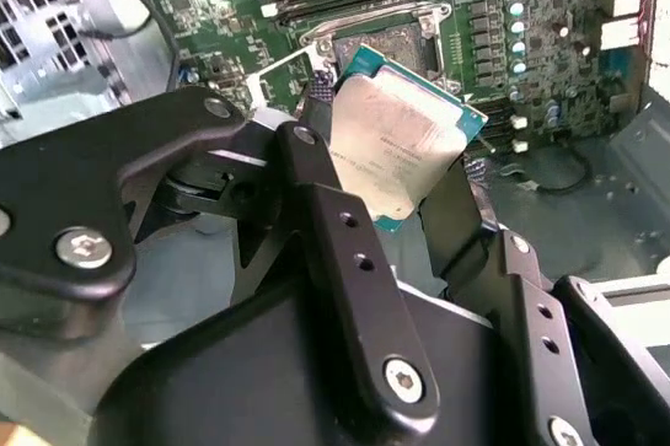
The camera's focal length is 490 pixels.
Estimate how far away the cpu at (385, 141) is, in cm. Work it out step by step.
Actual size ≈ 3.8 cm
Edge pixels: (332, 108), (441, 175)
Apparent size = √((441 - 332)² + (175 - 108)²) = 128 px
Distance from the camera = focal length × actual size / apparent size = 490 × 3.8 / 128 = 14.5 cm
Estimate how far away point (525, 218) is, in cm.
31.7
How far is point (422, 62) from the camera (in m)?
0.337
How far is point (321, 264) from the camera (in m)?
0.077
